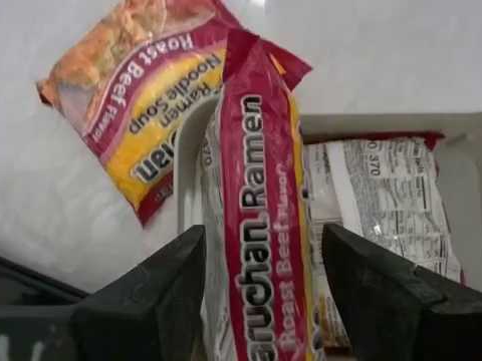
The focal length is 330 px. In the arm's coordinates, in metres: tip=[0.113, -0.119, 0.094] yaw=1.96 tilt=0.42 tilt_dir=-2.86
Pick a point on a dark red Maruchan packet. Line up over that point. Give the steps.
Dark red Maruchan packet: at (255, 250)
Going straight down, the gripper lands at: (263, 240)
Error right in the picture ≈ -0.003 m
Error up in the picture ≈ -0.003 m
Picture right, in the arm's axes = (cos(yaw), sin(yaw)) = (cos(1.96), sin(1.96)) = (-0.379, 0.925)
Picture up, in the arm's axes = (-sin(yaw), cos(yaw)) = (-0.925, -0.379)
Move = error right × picture right + error up × picture up = -0.003 × (-0.379, 0.925) + (-0.003) × (-0.925, -0.379) = (0.004, -0.002) m
Goal = tip + move = (0.113, -0.119) + (0.004, -0.002) = (0.117, -0.121) m
Length of the move = √(0.004² + (-0.002)²) = 0.004 m
Already lined up (within 0.02 m)? 0.004 < 0.02, so yes
